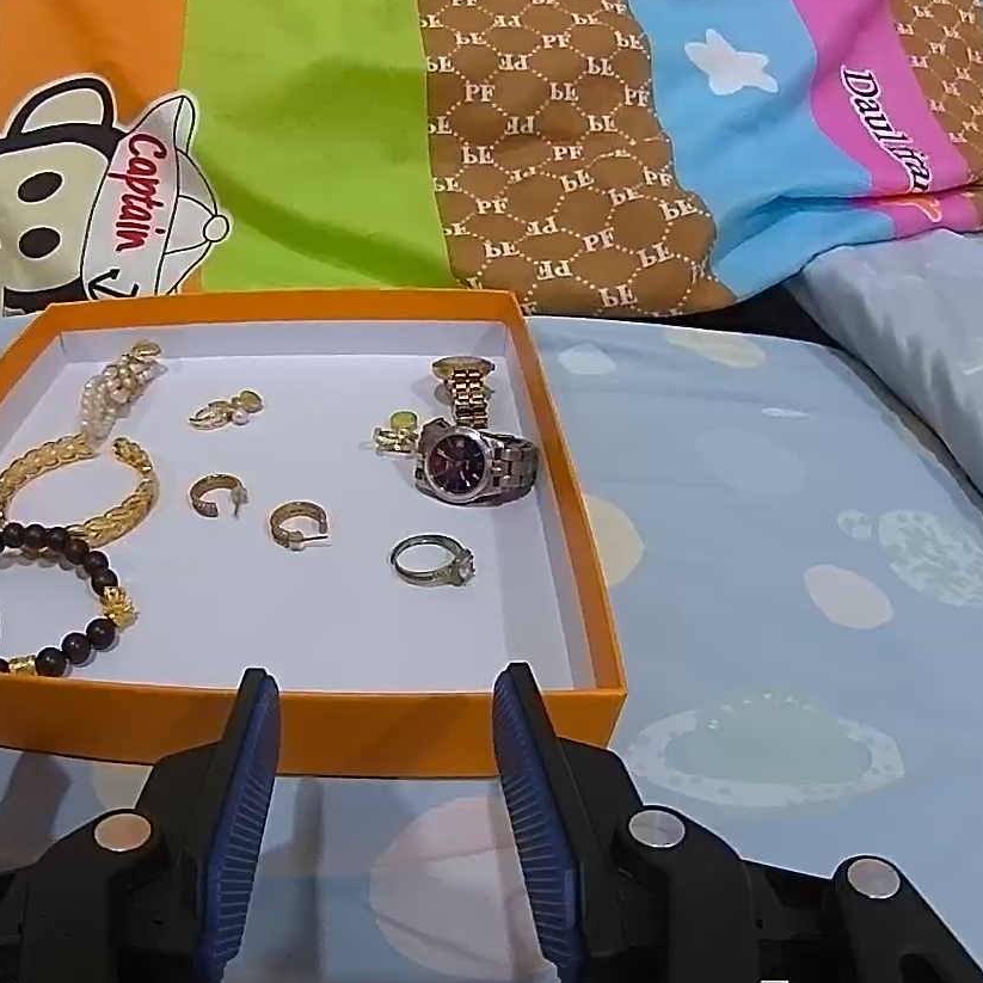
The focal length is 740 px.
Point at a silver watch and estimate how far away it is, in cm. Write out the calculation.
Position in the image: (462, 464)
Endpoints: (467, 505), (484, 430)
Size in pixels = √((484 − 467)² + (505 − 430)²) = 77 px
True size ≈ 2.4 cm
Depth = focal length × true size / size in pixels = 740 × 2.4 / 77 = 23.1 cm
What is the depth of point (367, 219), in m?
0.392
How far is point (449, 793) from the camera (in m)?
0.155
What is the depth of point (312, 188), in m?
0.396
